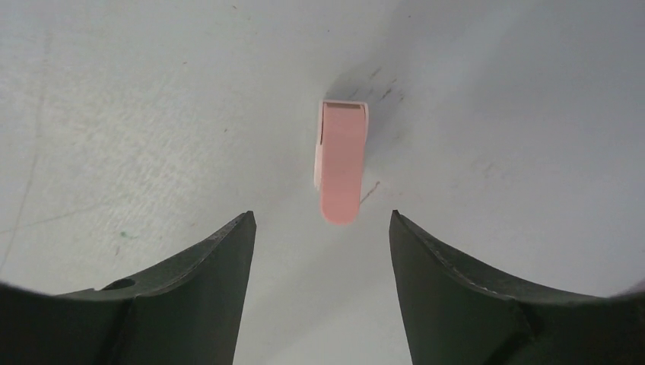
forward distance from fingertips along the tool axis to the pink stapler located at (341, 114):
57 mm
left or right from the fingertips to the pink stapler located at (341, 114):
Right
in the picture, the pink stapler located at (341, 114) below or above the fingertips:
Above
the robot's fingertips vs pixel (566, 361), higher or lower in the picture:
Higher
